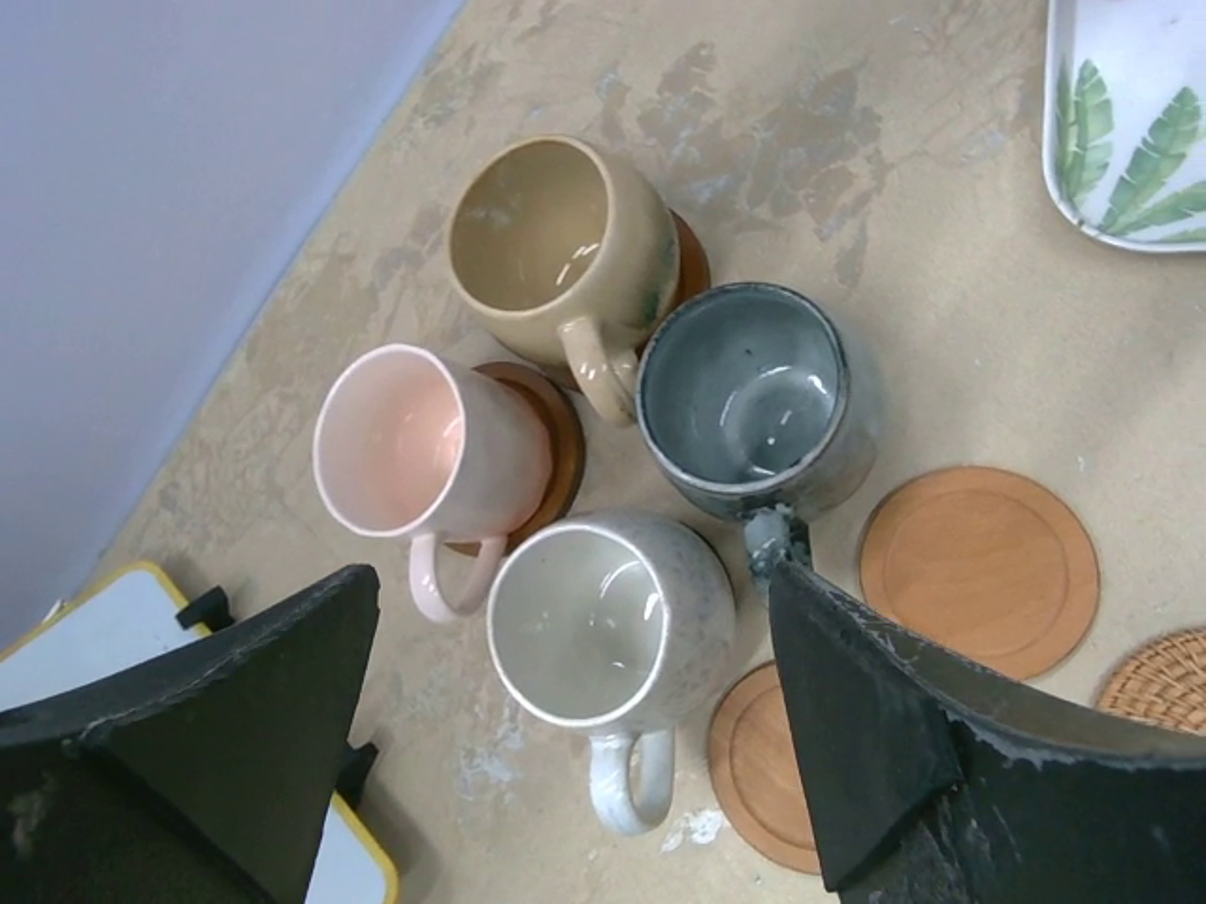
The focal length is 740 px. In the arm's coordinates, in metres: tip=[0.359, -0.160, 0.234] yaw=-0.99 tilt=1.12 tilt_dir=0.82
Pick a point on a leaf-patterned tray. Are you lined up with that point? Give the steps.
Leaf-patterned tray: pixel (1124, 130)
Spot straight below the gripper: (795, 607)
Offset right in the picture ~ 0.153 m
Offset up in the picture ~ 0.194 m
Picture right, in the arm's axes = (cos(yaw), sin(yaw)) = (cos(-0.99), sin(-0.99)) = (0.549, -0.836)
Picture up, in the arm's axes = (-sin(yaw), cos(yaw)) = (0.836, 0.549)
Move = offset right * picture right + offset up * picture up = 0.153 * (0.549, -0.836) + 0.194 * (0.836, 0.549) = (0.246, -0.021) m
New position = tip + move = (0.359, -0.160) + (0.246, -0.021) = (0.605, -0.181) m
Length of the move = sqrt(0.246**2 + (-0.021)**2) = 0.247 m
Lined up (within 0.02 m)? 0.247 >= 0.02, so no
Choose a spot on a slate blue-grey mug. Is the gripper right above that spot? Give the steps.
Slate blue-grey mug: pixel (760, 400)
Spot straight below the gripper: (795, 607)
Offset right in the picture ~ -0.007 m
Offset up in the picture ~ 0.094 m
Picture right, in the arm's axes = (cos(yaw), sin(yaw)) = (cos(-0.99), sin(-0.99)) = (0.549, -0.836)
Picture up, in the arm's axes = (-sin(yaw), cos(yaw)) = (0.836, 0.549)
Move = offset right * picture right + offset up * picture up = -0.007 * (0.549, -0.836) + 0.094 * (0.836, 0.549) = (0.075, 0.057) m
New position = tip + move = (0.359, -0.160) + (0.075, 0.057) = (0.434, -0.103) m
Length of the move = sqrt(0.075**2 + 0.057**2) = 0.094 m
Lined up (within 0.02 m)? 0.094 >= 0.02, so no
